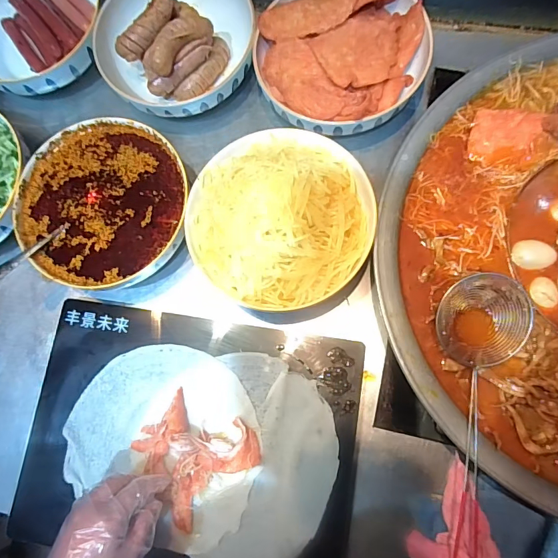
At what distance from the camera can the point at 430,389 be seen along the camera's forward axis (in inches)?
17.37

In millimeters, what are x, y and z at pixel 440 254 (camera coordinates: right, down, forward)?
(190, -27, 485)

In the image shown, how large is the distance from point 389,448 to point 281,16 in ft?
1.860

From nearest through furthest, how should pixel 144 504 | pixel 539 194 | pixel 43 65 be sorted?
pixel 144 504, pixel 539 194, pixel 43 65

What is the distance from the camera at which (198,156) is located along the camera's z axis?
602mm

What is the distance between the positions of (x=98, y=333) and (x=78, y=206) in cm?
16.8

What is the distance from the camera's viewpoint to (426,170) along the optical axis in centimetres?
51.3

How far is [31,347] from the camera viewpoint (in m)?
0.534

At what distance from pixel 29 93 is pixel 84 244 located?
0.267 m

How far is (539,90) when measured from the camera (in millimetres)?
533

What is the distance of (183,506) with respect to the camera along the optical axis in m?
0.441

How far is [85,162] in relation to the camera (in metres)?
0.542

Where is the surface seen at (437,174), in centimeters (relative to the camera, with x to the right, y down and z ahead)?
(19.3, -12.6, 51.0)

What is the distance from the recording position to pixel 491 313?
462 millimetres

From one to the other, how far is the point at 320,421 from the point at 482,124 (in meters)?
0.414

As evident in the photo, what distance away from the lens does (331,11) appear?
1.762 ft

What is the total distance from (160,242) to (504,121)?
1.481 feet

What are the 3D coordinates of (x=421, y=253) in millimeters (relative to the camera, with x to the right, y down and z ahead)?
(167, -28, 486)

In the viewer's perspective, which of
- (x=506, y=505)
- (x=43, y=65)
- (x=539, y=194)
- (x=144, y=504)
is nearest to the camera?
(x=144, y=504)

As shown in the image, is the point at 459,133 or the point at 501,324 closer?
the point at 501,324

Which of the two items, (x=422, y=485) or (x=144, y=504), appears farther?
(x=422, y=485)

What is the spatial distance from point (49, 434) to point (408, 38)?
26.95 inches
